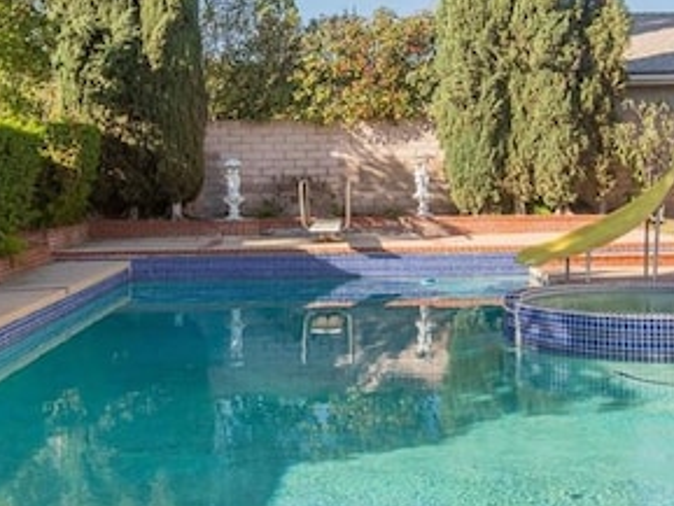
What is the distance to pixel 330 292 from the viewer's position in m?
14.6

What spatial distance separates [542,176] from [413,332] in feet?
25.8

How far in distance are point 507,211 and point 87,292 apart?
902 cm

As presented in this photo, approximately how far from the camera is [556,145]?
1776 cm

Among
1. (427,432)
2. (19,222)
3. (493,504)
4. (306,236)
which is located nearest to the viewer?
(493,504)

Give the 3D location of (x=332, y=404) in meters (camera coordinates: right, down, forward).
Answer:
(-0.04, 1.21, 8.02)

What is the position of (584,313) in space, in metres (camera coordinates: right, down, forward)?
(2.39, 0.57, 9.66)

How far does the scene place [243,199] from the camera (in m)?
19.8

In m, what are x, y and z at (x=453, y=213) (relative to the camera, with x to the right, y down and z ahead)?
(2.35, -0.82, 19.91)

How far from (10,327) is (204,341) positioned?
2.09 meters

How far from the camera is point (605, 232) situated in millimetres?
11374

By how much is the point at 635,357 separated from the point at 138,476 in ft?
16.2

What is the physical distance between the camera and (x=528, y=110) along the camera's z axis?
18.1 metres

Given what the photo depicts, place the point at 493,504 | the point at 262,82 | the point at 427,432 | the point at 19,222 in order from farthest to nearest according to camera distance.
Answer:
the point at 262,82 → the point at 19,222 → the point at 427,432 → the point at 493,504

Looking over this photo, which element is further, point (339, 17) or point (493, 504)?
point (339, 17)

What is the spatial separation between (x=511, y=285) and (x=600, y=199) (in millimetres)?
4731

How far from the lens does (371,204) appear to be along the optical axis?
65.5 ft

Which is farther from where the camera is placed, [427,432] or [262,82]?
[262,82]

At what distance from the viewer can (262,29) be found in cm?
2129

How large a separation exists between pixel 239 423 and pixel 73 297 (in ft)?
18.0

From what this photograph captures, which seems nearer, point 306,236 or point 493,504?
point 493,504

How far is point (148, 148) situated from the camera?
59.4 ft

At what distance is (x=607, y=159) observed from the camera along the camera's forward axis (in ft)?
59.6
